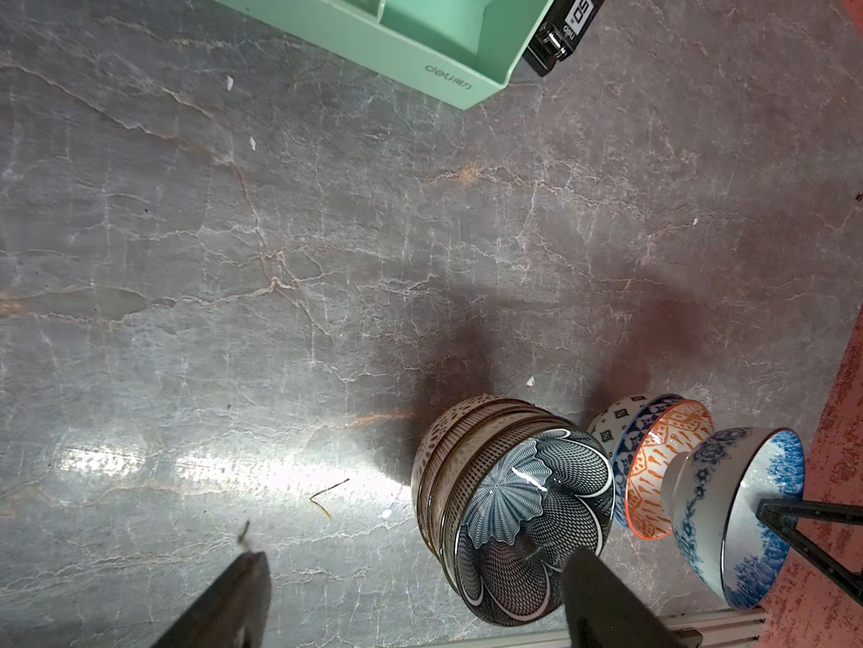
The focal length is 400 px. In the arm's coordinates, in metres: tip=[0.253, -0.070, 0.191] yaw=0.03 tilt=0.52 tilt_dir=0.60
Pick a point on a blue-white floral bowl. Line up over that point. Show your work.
Blue-white floral bowl: pixel (744, 466)
Spot straight below the gripper: (293, 376)
Error right in the image ≈ 0.240 m
Error up in the image ≈ -0.048 m
Image right, in the arm's axes = (cos(yaw), sin(yaw)) = (cos(0.03), sin(0.03)) = (1.000, 0.030)
Image up, in the arm's axes = (-sin(yaw), cos(yaw)) = (-0.030, 1.000)
Move = error right × image right + error up × image up = 0.240 × (1.000, 0.030) + (-0.048) × (-0.030, 1.000) = (0.241, -0.041) m
Target = tip + move = (0.253, -0.070) + (0.241, -0.041) = (0.494, -0.111) m
Length of the move = √(0.241² + (-0.041)²) = 0.244 m
Lined up before the move (within 0.02 m)? 0.244 ≥ 0.02, so no
